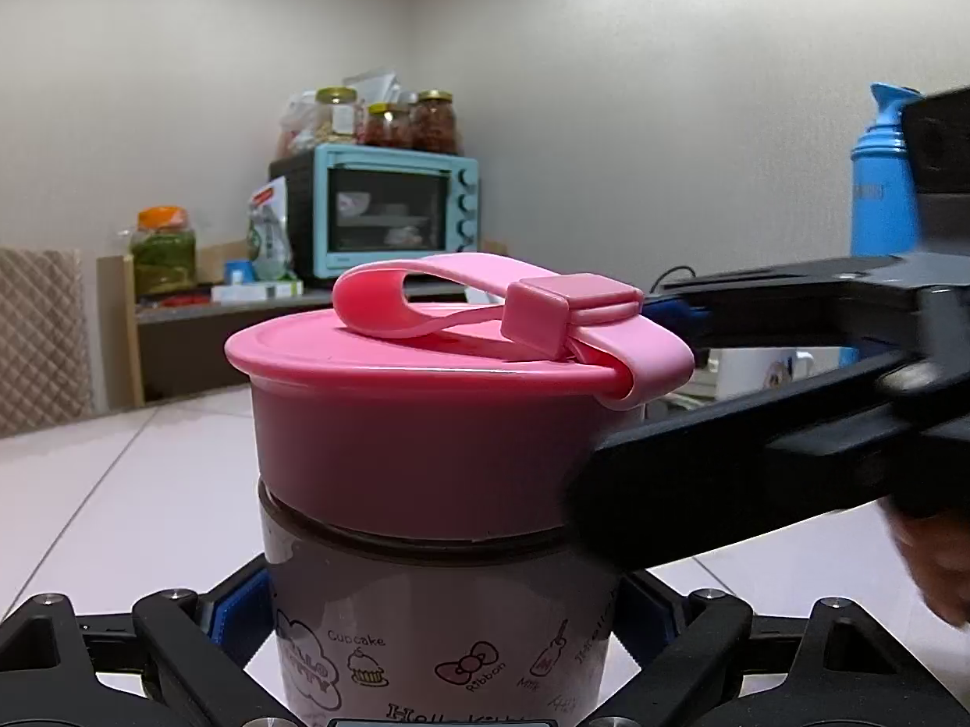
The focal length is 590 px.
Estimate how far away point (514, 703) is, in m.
0.096
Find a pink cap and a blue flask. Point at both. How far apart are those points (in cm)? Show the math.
Pink cap: at (428, 423), depth ≈ 7.9 cm
Blue flask: at (883, 197), depth ≈ 37.6 cm
Offset across the image ≈ 43.3 cm
Depth offset = 37.6 - 7.9 = 29.7 cm
Total distance = √(offset across the image² + depth offset²) = √(43.3² + 29.7²) = 52.5 cm
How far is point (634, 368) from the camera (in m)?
0.083
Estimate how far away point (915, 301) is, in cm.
9.9
